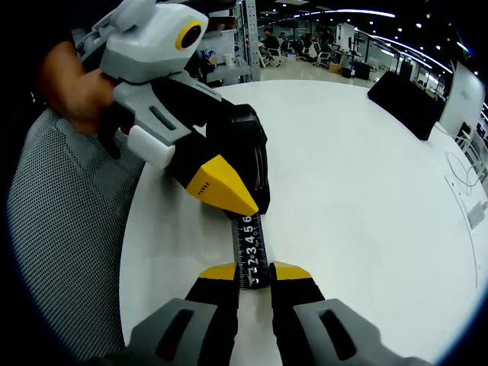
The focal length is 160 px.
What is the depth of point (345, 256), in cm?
12.0
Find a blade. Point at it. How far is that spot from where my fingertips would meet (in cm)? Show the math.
Where the fingertips would meet: pixel (254, 260), depth ≈ 12.5 cm
Blade: pixel (249, 244), depth ≈ 11.9 cm
Ahead = object depth - fingertip depth = 11.9 - 12.5 = -0.6 cm
Right of the fingertips ≈ -0.4 cm
Down from the fingertips ≈ -1.7 cm
Distance = sqrt(ahead^2 + right^2 + down^2) = sqrt((-0.6)^2 + (-0.4)^2 + (-1.7)^2) = 1.8 cm
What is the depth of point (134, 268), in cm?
12.5
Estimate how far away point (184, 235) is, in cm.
14.8
